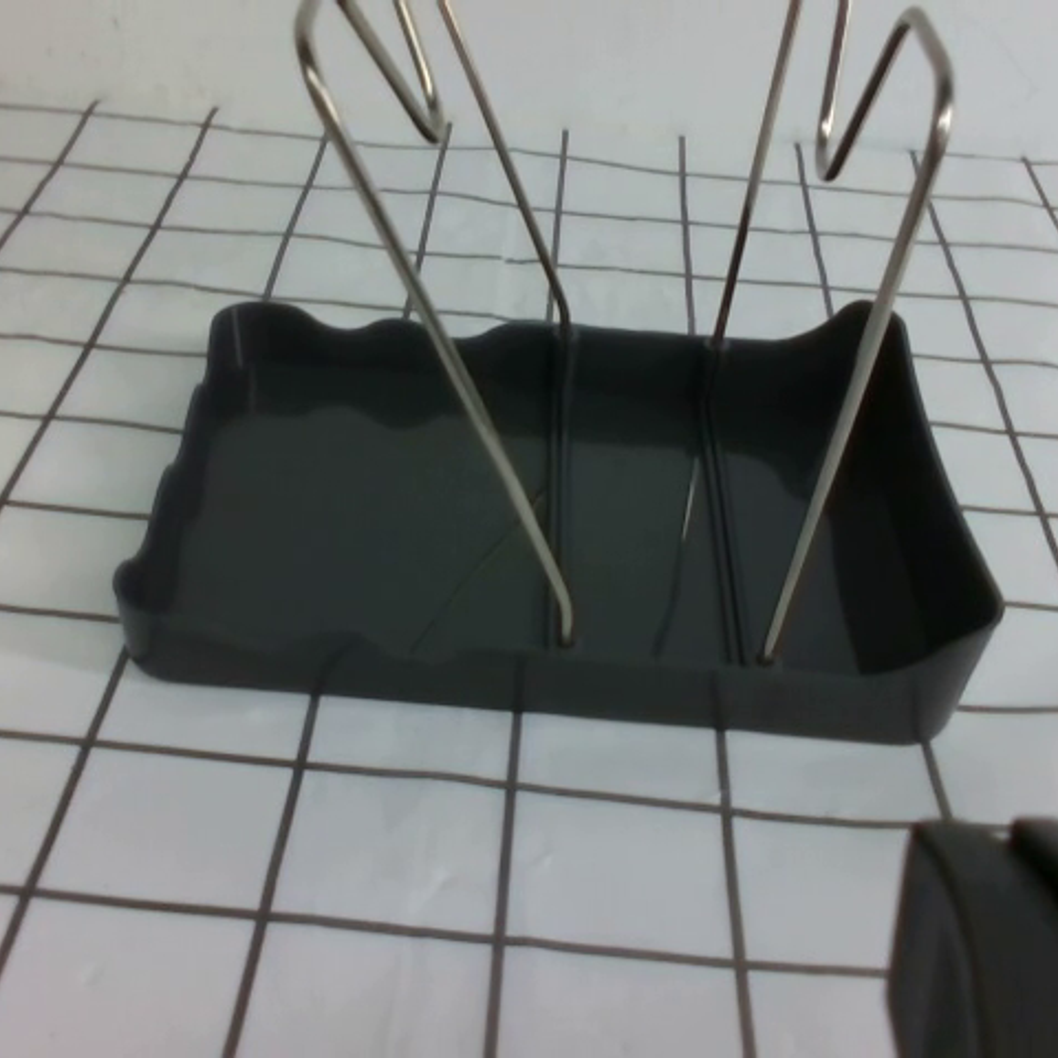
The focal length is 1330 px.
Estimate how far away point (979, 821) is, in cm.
30.2
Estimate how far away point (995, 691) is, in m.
0.329
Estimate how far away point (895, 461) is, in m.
0.372
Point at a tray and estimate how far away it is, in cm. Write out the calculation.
Position in the image: (318, 472)
Edge pixels: (172, 462), (969, 531)
Span in pixels = √((969 - 172)² + (531 - 462)²) = 800 px
Physical span ≈ 20.7 cm
Distance = focal length × physical span / span in pixels = 1330 × 20.7 / 800 = 34.4 cm
